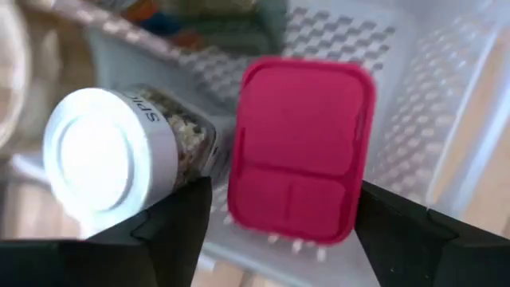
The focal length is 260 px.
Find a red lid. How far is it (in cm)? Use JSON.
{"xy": [305, 111], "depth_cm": 8.8}
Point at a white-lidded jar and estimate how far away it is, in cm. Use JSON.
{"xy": [114, 147], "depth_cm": 7.4}
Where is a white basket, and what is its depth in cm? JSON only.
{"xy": [420, 42], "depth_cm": 15.3}
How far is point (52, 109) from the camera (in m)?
0.082
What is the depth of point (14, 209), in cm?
23.7
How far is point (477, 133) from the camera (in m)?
0.150
